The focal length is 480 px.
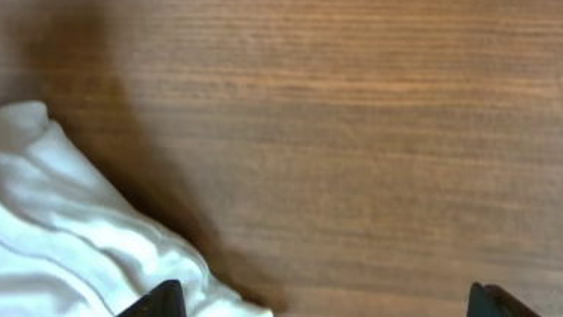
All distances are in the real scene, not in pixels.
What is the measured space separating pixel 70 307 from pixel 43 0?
13.5cm

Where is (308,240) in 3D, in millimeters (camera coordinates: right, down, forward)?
(13, 36, 218)

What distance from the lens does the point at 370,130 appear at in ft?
0.672

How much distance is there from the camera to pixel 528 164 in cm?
19.4

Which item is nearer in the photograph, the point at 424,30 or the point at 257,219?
the point at 424,30

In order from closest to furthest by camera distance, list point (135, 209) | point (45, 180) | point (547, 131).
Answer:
point (547, 131)
point (45, 180)
point (135, 209)

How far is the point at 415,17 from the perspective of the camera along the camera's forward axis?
0.637ft

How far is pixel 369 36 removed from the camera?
19.9cm

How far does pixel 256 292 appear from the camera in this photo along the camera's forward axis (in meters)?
0.226

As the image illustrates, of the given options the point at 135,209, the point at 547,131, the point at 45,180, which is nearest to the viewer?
the point at 547,131

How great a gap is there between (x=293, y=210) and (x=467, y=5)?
115mm

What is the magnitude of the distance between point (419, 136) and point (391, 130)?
0.040ft

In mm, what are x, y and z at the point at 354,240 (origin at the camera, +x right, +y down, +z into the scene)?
(33, 36, 213)

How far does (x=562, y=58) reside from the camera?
0.185m

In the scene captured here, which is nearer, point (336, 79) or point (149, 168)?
point (336, 79)

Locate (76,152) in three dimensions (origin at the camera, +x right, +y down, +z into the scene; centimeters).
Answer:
(-8.7, -0.3, 21.9)

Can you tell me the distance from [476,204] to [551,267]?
0.140 ft

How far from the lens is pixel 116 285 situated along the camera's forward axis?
0.214 metres

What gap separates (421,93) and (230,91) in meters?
0.083

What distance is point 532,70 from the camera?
0.188 meters

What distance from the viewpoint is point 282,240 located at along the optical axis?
220mm

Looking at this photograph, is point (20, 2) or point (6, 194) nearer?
point (6, 194)
